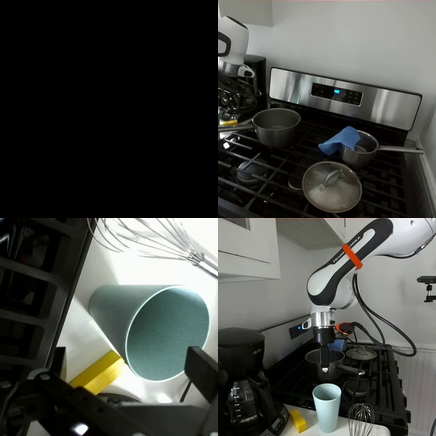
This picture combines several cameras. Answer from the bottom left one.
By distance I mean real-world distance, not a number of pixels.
Query: How far do you reckon pixel [127, 233] is from pixel [184, 247]?
Result: approximately 84 mm
Query: Figure out whether pixel [58, 313] or pixel [72, 361] is nearer the camera.
Result: pixel [58, 313]
Query: Pixel [35, 400] is it farther from camera than pixel [106, 377]?
Result: no
